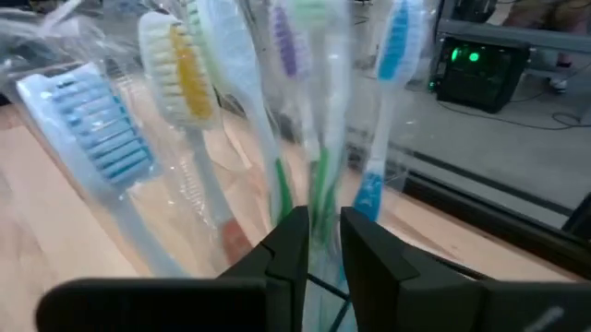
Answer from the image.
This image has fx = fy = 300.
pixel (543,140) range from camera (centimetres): 201
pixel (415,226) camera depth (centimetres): 27
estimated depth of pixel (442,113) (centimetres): 236
